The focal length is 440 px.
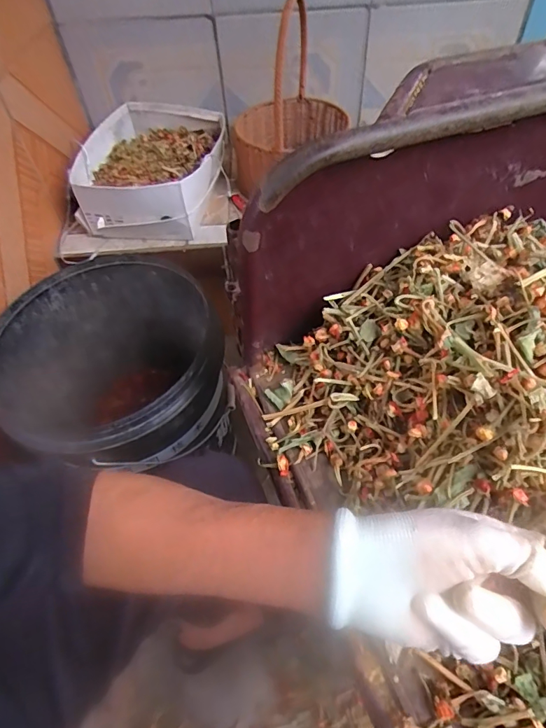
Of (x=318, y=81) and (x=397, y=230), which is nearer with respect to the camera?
(x=397, y=230)

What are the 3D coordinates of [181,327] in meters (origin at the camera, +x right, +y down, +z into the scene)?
(-0.160, -0.063, 0.764)

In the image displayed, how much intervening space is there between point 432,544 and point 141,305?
609 millimetres

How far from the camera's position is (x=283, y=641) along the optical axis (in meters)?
0.639

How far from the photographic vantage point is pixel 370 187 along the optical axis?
0.347 metres

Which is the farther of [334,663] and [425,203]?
[334,663]

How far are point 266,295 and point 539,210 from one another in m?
0.309

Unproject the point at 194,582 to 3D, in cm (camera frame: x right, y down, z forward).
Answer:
(-4.8, 13.3, 26.5)

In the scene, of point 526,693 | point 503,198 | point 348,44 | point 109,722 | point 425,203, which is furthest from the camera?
point 348,44

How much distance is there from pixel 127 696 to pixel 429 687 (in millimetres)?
515

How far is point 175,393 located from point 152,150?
0.490m

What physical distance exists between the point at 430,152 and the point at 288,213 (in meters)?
0.125

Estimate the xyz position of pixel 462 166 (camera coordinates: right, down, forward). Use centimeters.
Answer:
(15.8, -16.5, 36.5)

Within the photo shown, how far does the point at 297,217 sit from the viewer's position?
33.5 cm

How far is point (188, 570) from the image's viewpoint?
0.266 meters

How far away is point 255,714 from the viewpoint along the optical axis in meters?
0.604

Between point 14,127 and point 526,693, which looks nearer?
point 526,693

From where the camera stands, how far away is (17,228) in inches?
25.67

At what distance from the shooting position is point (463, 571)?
8.58 inches

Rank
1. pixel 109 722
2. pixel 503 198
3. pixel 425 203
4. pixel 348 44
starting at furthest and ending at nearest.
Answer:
pixel 348 44 > pixel 109 722 > pixel 503 198 > pixel 425 203

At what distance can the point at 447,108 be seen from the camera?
1.028ft

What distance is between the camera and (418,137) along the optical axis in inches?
12.11

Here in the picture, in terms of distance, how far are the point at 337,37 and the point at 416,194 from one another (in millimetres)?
702
